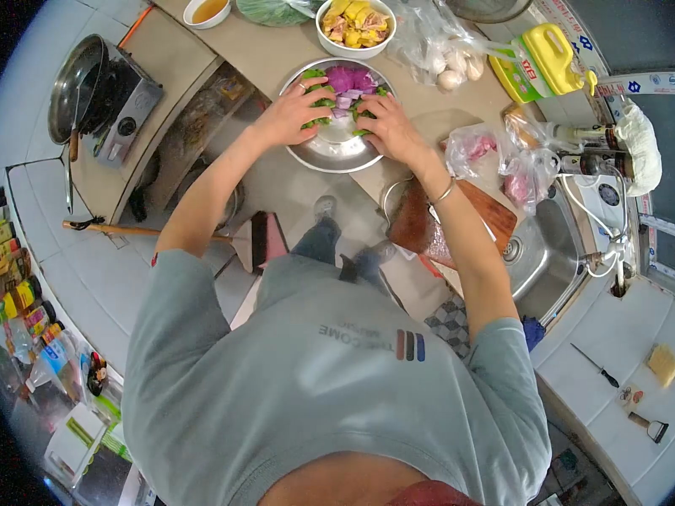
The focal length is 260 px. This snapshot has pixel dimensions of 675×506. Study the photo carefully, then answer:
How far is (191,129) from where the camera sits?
2.813ft

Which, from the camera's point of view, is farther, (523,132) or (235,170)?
(523,132)

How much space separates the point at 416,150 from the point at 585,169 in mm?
380

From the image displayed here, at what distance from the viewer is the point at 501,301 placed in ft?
0.98

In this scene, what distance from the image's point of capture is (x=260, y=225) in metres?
1.30

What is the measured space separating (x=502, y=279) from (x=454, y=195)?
0.470ft

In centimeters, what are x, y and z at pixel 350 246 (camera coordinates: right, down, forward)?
(6.6, -3.5, 135.0)

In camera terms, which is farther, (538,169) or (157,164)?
(157,164)

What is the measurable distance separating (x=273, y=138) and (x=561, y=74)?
539 mm

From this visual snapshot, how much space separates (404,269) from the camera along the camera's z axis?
143.0 centimetres

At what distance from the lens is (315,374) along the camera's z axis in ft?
0.65

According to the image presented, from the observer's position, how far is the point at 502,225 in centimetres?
49.0

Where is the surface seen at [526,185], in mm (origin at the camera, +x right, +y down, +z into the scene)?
(417, -148, 450)

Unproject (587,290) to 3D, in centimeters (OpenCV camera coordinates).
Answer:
(89.2, 15.3, 60.0)

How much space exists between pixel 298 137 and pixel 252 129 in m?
0.08

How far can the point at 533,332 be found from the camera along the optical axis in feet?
2.16

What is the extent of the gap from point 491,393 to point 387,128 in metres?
0.40

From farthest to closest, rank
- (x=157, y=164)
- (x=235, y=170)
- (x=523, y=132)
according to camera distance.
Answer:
(x=157, y=164)
(x=523, y=132)
(x=235, y=170)

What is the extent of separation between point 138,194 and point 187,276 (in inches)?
36.07

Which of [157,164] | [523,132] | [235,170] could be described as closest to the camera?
[235,170]

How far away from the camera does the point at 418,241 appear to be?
1.710ft

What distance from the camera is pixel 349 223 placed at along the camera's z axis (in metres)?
1.32
